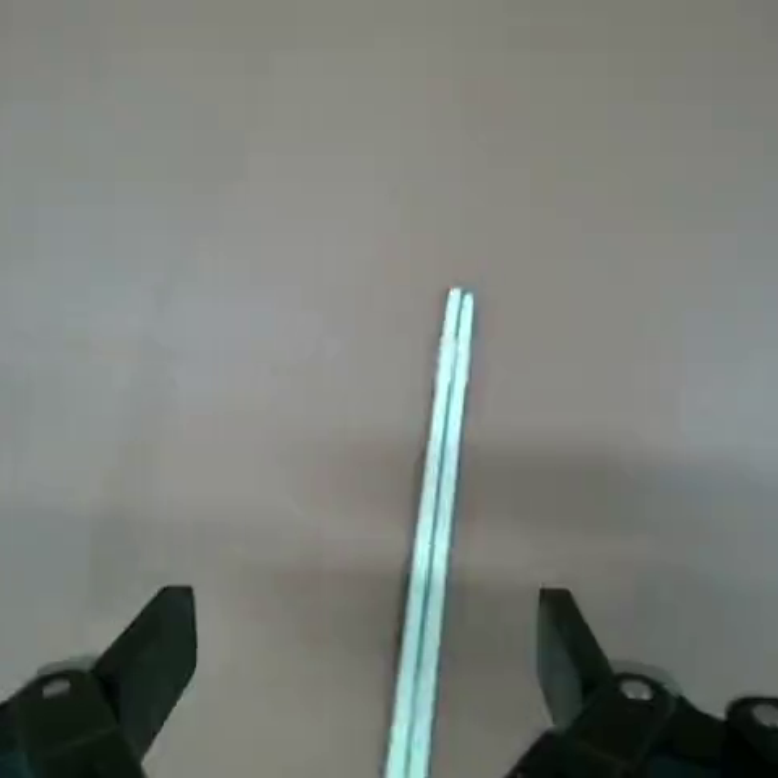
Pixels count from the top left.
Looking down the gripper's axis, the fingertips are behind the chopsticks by 99 mm.
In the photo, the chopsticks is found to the right of the gripper.
